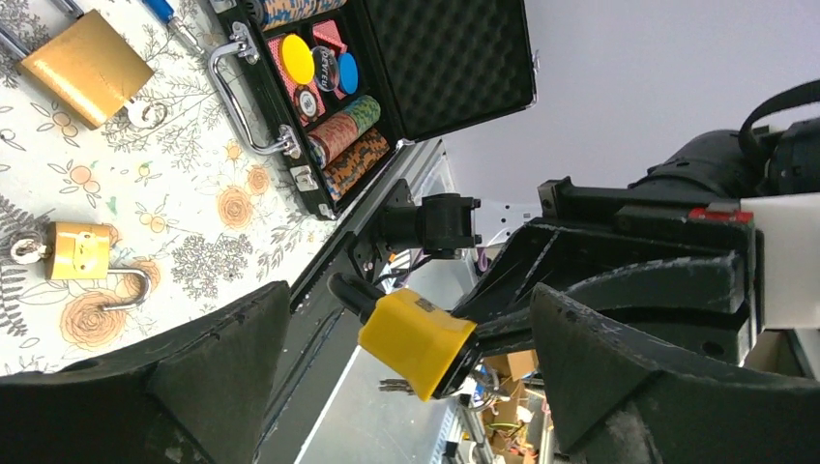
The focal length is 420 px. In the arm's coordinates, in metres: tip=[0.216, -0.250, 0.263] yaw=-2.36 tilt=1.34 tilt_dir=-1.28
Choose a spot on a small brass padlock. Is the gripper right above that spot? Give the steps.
Small brass padlock: pixel (73, 250)
Spot straight below the gripper: (51, 293)
Error right in the picture: about 0.003 m
Error up in the picture: about 0.027 m
Picture right, in the arm's axes = (cos(yaw), sin(yaw)) = (cos(-2.36), sin(-2.36)) = (-0.710, -0.704)
Picture up, in the arm's axes = (-sin(yaw), cos(yaw)) = (0.704, -0.710)
Move = error right * picture right + error up * picture up = 0.003 * (-0.710, -0.704) + 0.027 * (0.704, -0.710) = (0.017, -0.021) m
Goal = tip + move = (0.216, -0.250) + (0.017, -0.021) = (0.233, -0.271) m
Distance to move = sqrt(0.017^2 + (-0.021)^2) = 0.027 m
Lined up (within 0.02 m)? 0.027 >= 0.02, so no
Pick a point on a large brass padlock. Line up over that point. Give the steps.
Large brass padlock: pixel (86, 67)
Spot straight below the gripper: (51, 293)
Error right in the picture: about -0.007 m, ignoring height (the point only appears right of the landing spot because of the viewpoint)
Error up in the picture: about 0.146 m
Picture right, in the arm's axes = (cos(yaw), sin(yaw)) = (cos(-2.36), sin(-2.36)) = (-0.710, -0.704)
Picture up, in the arm's axes = (-sin(yaw), cos(yaw)) = (0.704, -0.710)
Move = error right * picture right + error up * picture up = -0.007 * (-0.710, -0.704) + 0.146 * (0.704, -0.710) = (0.108, -0.099) m
Goal = tip + move = (0.216, -0.250) + (0.108, -0.099) = (0.324, -0.349) m
Distance to move = sqrt(0.108^2 + (-0.099)^2) = 0.147 m
Lined up to begin with (within 0.02 m)? 0.147 >= 0.02, so no
